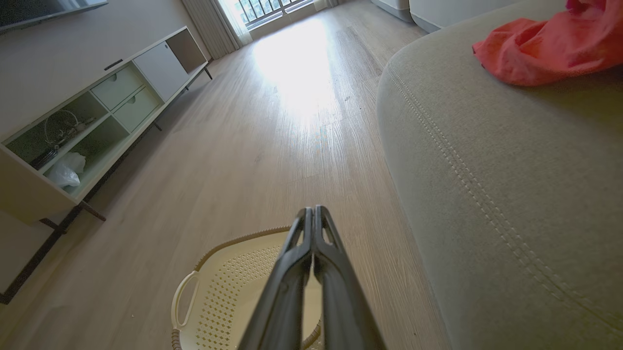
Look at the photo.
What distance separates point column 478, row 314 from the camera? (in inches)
7.4 inches
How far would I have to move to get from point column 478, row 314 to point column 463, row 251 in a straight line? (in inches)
1.9 inches
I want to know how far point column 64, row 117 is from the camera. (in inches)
47.6 inches
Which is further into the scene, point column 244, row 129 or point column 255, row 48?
point column 255, row 48
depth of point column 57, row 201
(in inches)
39.7 inches
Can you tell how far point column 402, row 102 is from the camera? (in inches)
13.6 inches
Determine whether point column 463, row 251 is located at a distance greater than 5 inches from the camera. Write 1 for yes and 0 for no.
1
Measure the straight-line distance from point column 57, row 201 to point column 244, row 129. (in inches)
34.5 inches
